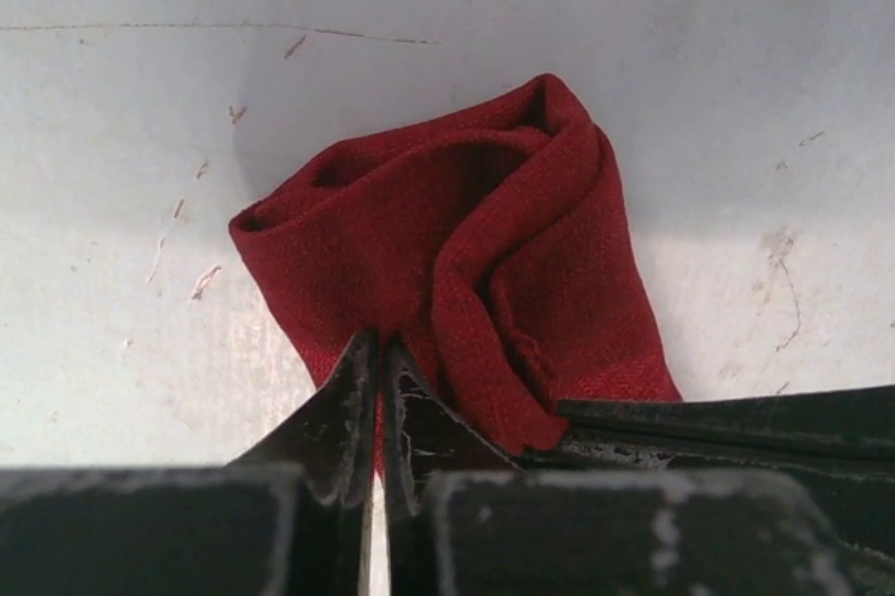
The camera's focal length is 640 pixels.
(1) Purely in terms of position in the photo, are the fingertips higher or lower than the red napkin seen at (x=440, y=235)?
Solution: lower
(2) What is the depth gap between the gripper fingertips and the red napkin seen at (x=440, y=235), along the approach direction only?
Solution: 0.013 meters
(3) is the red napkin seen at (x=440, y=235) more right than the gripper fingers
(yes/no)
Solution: yes
